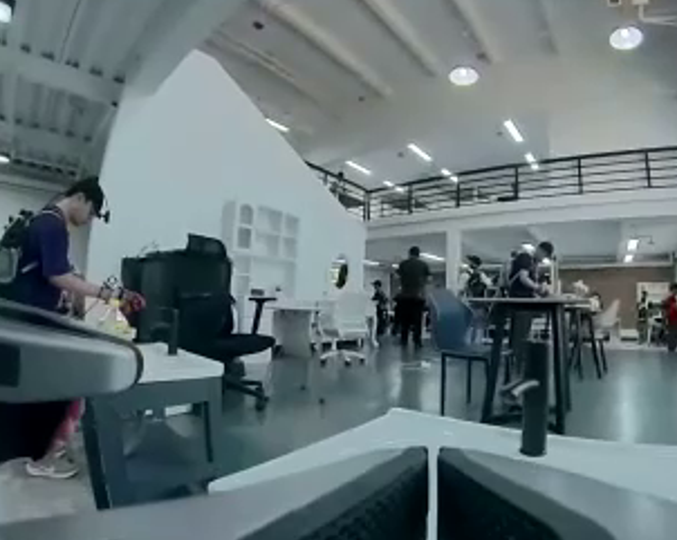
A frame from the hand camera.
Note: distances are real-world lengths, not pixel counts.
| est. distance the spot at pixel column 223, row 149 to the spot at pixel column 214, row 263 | 206 cm |
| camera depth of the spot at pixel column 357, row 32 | 627 cm |
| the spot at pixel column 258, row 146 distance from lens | 455 cm |
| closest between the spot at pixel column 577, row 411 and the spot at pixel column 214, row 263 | the spot at pixel column 577, row 411 |
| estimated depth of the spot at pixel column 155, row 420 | 152 cm |
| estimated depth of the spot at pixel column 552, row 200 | 511 cm |
